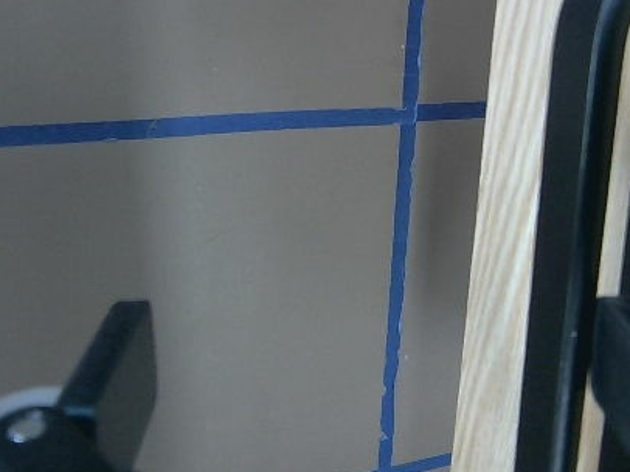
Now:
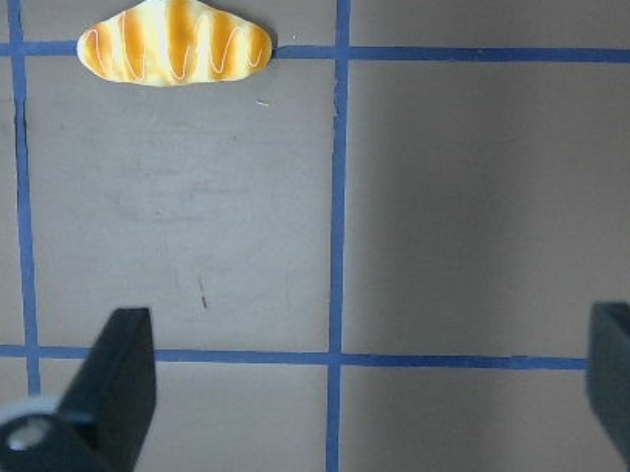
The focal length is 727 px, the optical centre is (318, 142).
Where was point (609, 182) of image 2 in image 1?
[335, 277]
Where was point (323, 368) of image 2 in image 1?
out of view
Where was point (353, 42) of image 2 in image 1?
out of view
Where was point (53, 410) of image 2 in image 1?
on the gripper
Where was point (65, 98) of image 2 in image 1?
out of view
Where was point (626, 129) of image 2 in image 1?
[353, 210]
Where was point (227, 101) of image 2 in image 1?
out of view
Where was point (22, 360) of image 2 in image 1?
out of view
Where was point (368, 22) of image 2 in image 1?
out of view
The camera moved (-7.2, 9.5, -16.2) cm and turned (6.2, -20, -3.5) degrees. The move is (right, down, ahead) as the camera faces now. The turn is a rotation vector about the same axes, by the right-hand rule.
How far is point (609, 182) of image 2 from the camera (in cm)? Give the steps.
In image 1: (335, 277)
Lens distortion: small
Corrected for the turn = (335, 277) rotated by (-6.2, 20, 3.5) degrees = (594, 383)
Parallax in y = 383 − 182 = 201 px
Pixels from centre = 383 − 142 = 241 px
Depth = (focal length × move down − pixels from centre × move ahead) / parallax = (727 × 9.5 − 241 × (-16.2)) / 201 = (6906.5 − (-3904.2)) / 201 = 10810.7 / 201 = 53.8 cm
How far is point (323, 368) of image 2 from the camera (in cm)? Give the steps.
In image 1: out of view, so can't triangulate
Depth by eye ≈ 56.9 cm
